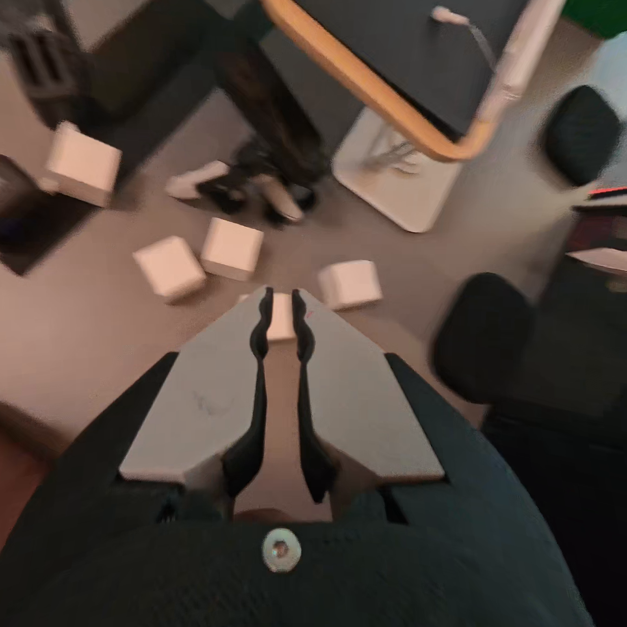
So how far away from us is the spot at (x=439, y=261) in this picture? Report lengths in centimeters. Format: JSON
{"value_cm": 50.1}
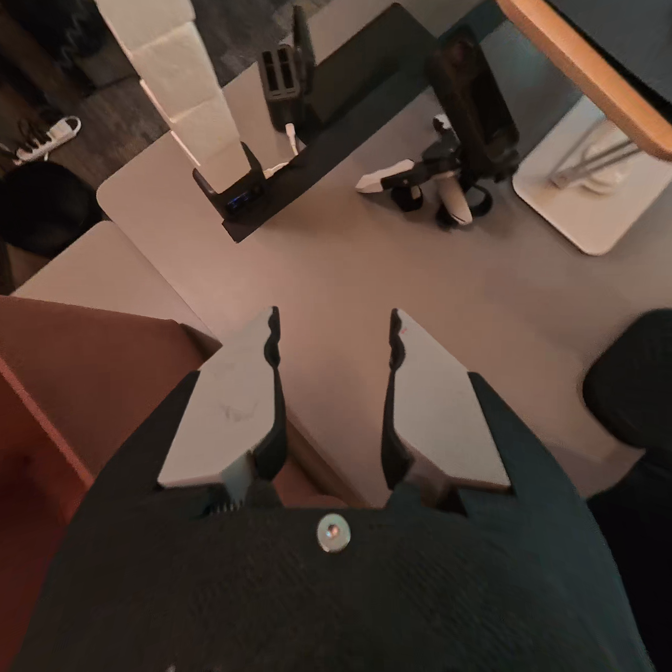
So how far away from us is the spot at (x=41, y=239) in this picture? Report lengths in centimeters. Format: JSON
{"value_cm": 110.6}
